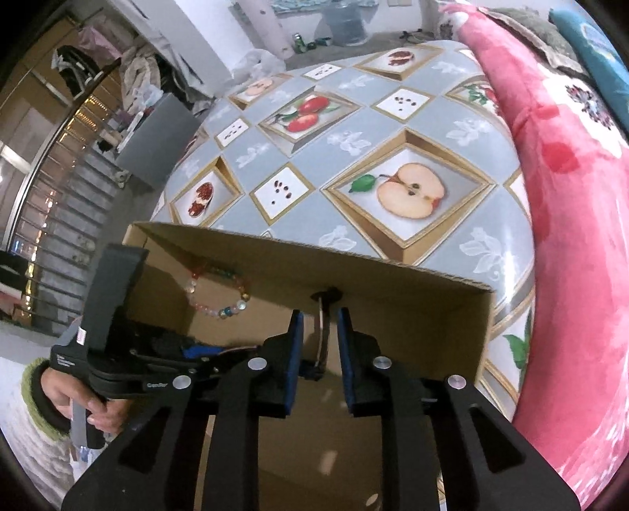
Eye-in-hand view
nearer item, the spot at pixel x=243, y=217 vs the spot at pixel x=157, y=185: The spot at pixel x=243, y=217.
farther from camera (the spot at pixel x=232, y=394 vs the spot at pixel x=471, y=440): The spot at pixel x=232, y=394.
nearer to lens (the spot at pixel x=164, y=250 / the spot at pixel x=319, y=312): The spot at pixel x=319, y=312.
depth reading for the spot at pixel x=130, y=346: 126mm.
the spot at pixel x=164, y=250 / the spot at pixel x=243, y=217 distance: 103mm.
